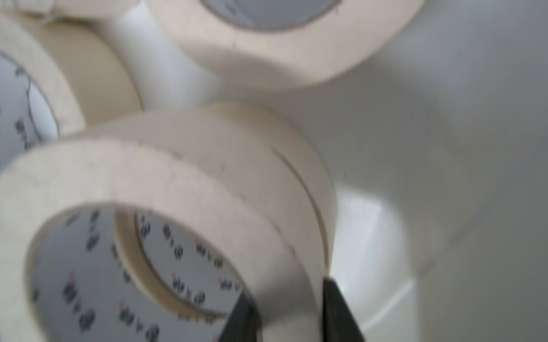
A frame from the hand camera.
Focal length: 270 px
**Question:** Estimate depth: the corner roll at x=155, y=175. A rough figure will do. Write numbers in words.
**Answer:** Sixty-seven millimetres.

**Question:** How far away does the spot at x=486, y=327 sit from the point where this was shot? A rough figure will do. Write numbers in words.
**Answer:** One hundred forty-four millimetres.

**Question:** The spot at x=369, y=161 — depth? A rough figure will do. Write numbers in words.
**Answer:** One hundred thirty millimetres.

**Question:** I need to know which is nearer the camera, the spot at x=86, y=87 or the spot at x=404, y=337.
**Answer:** The spot at x=86, y=87.

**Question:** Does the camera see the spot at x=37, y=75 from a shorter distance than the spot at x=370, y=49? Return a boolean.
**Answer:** False

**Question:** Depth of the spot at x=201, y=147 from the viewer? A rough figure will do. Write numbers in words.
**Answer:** Seventy-two millimetres.

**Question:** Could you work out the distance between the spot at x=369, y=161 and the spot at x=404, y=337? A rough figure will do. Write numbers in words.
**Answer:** One hundred five millimetres.

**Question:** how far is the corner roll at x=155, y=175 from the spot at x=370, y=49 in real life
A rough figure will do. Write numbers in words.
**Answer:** Seventy-two millimetres.

